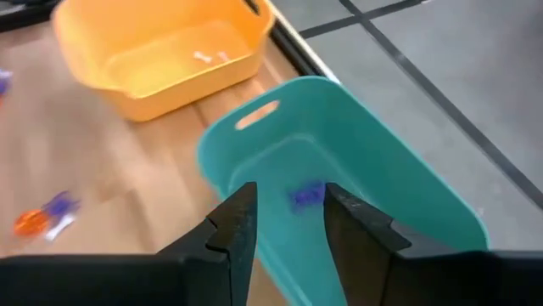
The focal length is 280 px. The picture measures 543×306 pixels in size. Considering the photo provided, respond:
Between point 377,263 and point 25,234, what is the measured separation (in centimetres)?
31.2

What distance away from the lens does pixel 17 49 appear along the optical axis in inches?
14.02

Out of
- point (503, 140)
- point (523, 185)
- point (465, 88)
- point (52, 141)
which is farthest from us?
point (465, 88)

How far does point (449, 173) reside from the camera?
1243 millimetres

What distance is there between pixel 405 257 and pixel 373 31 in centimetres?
189.9

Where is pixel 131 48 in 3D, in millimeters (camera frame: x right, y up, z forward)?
(-177, 132, 351)

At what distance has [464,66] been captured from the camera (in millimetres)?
1577

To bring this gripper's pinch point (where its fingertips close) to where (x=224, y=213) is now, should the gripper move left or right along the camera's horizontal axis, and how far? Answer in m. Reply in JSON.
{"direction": "left", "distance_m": 0.023}

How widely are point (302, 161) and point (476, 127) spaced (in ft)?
4.836

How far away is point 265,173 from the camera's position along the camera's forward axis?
0.933ft

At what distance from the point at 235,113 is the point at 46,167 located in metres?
0.214

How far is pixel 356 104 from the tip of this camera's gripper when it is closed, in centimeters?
15.9

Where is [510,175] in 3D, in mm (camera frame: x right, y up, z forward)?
(1115, -108, 1252)

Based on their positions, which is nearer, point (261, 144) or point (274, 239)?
point (274, 239)

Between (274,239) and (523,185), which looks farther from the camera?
(523,185)

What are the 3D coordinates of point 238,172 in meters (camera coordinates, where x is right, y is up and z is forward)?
(-0.030, -0.020, 0.281)

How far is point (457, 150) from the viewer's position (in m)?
1.304

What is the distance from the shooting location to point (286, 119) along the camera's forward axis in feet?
0.915

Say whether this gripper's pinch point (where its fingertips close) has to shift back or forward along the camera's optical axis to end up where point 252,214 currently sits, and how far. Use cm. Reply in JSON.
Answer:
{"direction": "back", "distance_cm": 2.7}

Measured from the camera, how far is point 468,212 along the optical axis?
19.7 centimetres

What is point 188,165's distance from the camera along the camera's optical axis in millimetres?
289

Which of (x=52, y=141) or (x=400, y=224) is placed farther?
(x=52, y=141)

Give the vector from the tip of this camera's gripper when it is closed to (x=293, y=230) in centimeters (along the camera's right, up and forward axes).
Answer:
(1.3, -5.6, 15.0)

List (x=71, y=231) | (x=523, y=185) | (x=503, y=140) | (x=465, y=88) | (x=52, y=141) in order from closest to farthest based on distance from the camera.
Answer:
(x=71, y=231) → (x=52, y=141) → (x=523, y=185) → (x=503, y=140) → (x=465, y=88)

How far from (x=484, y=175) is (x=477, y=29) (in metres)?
1.078

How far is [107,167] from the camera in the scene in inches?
11.18

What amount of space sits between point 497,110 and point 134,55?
5.759 feet
